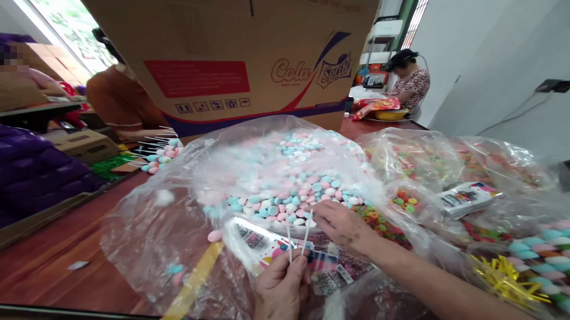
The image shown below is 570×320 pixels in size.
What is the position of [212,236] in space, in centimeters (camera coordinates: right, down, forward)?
(-14.0, 20.0, 32.7)

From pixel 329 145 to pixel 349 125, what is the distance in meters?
0.58

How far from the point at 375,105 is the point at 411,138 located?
0.72 m

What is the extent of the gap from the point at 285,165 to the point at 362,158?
0.24 meters

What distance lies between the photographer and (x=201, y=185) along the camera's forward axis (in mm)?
332

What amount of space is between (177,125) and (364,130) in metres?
0.86

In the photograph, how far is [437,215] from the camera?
0.879 ft

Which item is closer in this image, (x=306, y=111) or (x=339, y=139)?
(x=339, y=139)

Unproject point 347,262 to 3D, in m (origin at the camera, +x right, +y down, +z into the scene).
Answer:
(0.111, 0.242, 0.263)

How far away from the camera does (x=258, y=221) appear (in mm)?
346

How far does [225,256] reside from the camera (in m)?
0.30

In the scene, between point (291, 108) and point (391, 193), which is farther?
point (291, 108)

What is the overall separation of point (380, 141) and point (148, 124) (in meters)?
1.06

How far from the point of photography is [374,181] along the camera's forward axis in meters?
0.38

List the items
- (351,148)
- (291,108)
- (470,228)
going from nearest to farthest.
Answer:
1. (470,228)
2. (351,148)
3. (291,108)

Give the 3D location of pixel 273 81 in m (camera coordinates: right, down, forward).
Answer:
(-0.031, -0.319, 0.524)

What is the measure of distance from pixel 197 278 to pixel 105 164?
6.445 feet

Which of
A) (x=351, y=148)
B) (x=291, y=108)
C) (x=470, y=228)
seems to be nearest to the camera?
(x=470, y=228)

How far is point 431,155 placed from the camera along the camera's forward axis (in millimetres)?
406

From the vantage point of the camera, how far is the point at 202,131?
0.53 meters

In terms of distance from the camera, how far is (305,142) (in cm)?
54.6

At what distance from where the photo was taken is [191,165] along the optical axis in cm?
34.7

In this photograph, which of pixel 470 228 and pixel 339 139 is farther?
pixel 339 139
